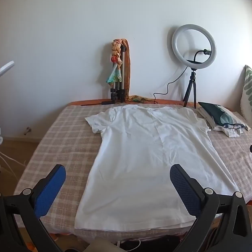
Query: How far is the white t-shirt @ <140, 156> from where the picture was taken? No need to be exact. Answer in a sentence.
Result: In camera coordinates, the white t-shirt @ <140, 156> has a depth of 33cm.
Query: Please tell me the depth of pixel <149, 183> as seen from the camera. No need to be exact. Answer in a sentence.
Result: Pixel <149, 183> is at a depth of 26cm.
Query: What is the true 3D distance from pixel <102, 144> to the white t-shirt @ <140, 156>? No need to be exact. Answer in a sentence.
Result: Measured point to point, pixel <102, 144> and the white t-shirt @ <140, 156> are 12cm apart.
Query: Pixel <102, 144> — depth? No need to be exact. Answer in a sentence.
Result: The distance from the camera to pixel <102, 144> is 36cm.
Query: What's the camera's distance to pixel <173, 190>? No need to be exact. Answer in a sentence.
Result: Pixel <173, 190> sits 24cm from the camera.
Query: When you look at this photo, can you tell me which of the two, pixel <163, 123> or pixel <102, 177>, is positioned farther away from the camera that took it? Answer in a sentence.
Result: For pixel <163, 123> versus pixel <102, 177>, the deeper object is pixel <163, 123>.
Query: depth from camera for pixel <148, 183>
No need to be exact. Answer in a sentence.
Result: The range from the camera to pixel <148, 183> is 26cm.
